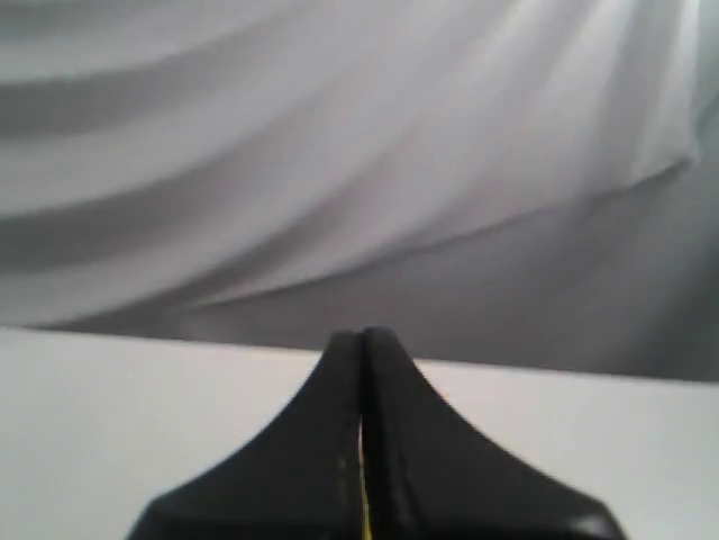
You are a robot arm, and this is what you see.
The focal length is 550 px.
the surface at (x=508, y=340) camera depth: 1229 mm.
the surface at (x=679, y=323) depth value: 1168 mm.
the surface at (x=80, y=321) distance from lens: 1210 mm.
